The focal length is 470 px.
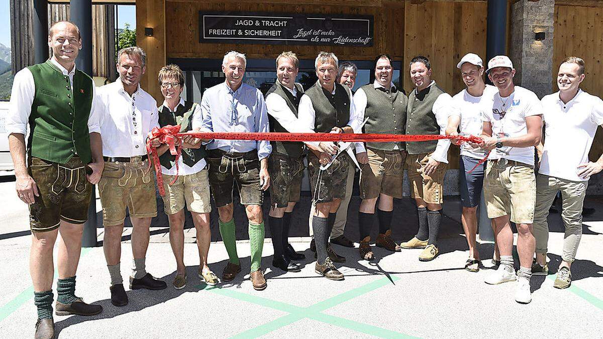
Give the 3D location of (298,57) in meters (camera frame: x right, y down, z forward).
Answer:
(-0.05, -2.02, 8.52)

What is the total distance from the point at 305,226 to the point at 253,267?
7.18 ft

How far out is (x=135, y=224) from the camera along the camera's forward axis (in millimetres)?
3834

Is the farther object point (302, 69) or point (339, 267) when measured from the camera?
point (302, 69)

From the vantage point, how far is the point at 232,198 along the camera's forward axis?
4.07 meters

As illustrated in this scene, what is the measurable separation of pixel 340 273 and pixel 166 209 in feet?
5.27

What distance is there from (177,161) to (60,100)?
955mm

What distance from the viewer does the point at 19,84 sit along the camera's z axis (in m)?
2.93

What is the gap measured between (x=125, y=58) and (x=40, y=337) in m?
2.03

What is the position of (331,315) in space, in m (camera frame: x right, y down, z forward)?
(0.22, 1.06, 3.42)

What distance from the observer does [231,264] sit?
4250mm

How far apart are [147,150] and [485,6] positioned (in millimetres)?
7265

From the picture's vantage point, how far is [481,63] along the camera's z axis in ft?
14.1

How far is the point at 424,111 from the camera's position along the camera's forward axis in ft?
15.3

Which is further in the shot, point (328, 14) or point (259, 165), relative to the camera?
point (328, 14)

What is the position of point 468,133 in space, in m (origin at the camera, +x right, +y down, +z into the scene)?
(1.57, -0.34, 4.45)

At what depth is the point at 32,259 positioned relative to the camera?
3104 mm

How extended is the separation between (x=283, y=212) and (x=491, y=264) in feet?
6.83

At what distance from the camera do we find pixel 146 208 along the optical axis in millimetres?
3807

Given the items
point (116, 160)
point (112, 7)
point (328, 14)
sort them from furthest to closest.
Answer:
point (112, 7) > point (328, 14) > point (116, 160)

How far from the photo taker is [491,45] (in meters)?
5.36

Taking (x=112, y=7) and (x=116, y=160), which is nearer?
(x=116, y=160)

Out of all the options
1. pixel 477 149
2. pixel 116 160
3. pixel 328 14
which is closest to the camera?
pixel 116 160
